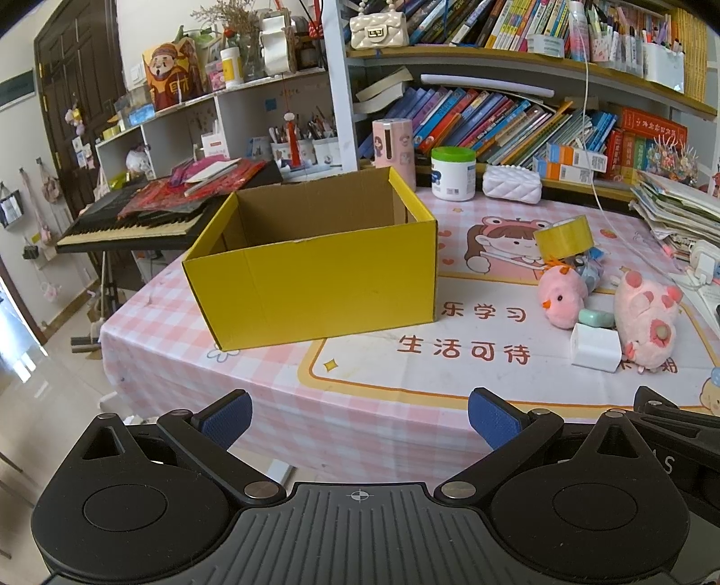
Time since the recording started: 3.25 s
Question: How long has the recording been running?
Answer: 3.25 seconds

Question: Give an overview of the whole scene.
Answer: This is a cluttered indoor room with a table covered by a pink checked cloth with cartoon designs and Chinese characters. An open yellow box, plush toys and other small items sit on the table, and shelves behind it are packed with books and pens. A keyboard with things piled on it stands to the left near a dark door, and a black gripper fills the bottom of the view.

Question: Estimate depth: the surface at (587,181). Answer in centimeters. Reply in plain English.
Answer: It's about 59.8 centimeters away.

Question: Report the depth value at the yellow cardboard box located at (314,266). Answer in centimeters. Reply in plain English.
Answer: Maybe 29.5 centimeters.

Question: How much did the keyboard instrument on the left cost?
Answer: I can't tell its price from the photo.

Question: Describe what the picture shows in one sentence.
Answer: A black gripper faces a table with a pink checked cover, holding an open yellow box, plush toys and a roll of yellow tape, with bookshelves behind it.

